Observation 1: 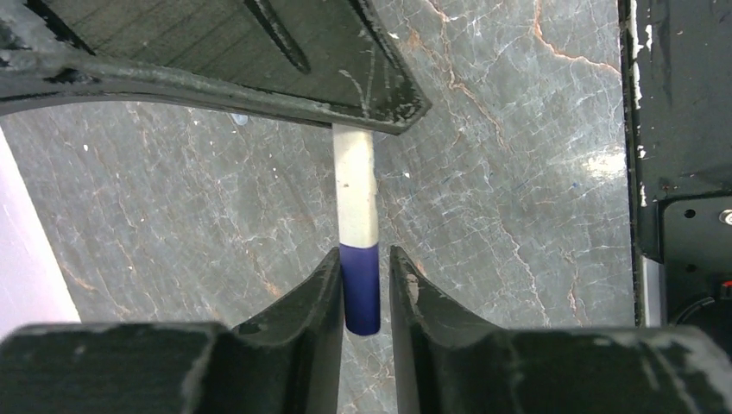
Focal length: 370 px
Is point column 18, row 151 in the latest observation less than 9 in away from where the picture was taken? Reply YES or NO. NO
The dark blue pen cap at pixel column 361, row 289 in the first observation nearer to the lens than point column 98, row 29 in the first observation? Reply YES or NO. NO
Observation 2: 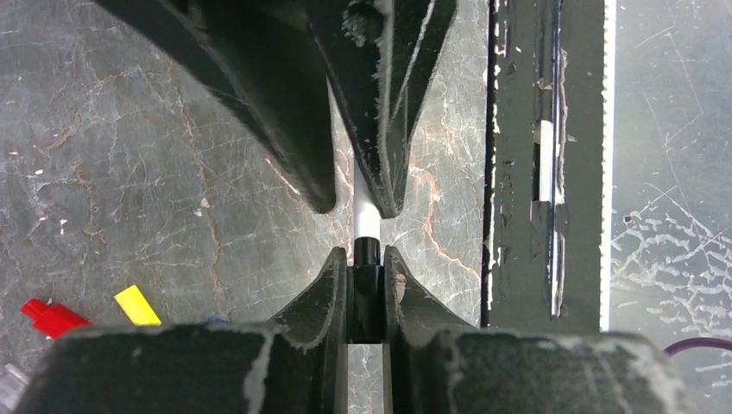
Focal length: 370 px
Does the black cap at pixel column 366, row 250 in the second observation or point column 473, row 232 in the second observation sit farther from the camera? point column 473, row 232 in the second observation
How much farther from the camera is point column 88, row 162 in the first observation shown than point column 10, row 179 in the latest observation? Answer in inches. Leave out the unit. 9.4
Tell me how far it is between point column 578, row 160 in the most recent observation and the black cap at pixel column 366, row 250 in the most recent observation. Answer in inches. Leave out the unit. 11.0
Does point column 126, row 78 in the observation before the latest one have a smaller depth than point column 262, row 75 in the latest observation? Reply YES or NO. YES
